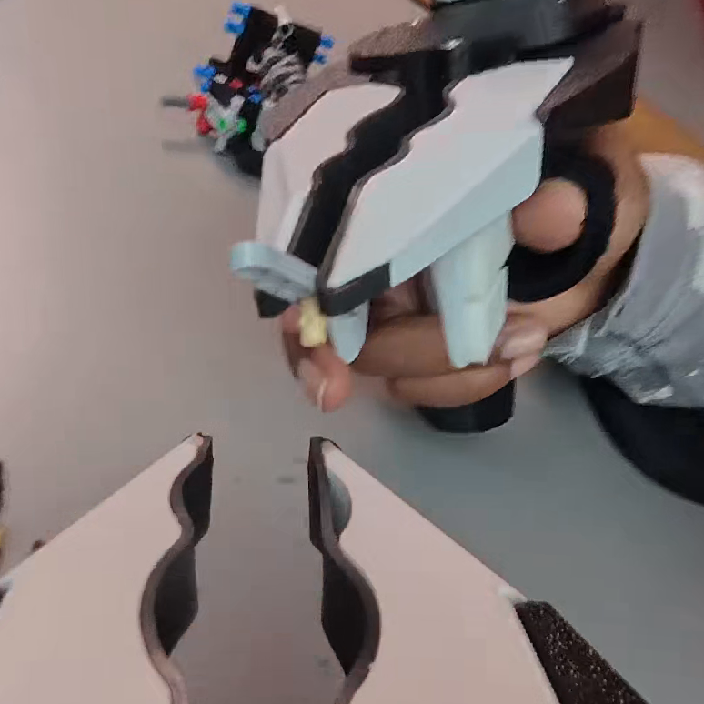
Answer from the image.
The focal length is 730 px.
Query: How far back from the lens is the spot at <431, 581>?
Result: 95 mm
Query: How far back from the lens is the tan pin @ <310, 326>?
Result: 150 mm
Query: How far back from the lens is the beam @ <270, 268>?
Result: 136 mm
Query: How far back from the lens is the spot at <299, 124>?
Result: 209 mm
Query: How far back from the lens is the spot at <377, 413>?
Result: 301 mm
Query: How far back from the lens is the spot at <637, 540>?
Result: 326 mm
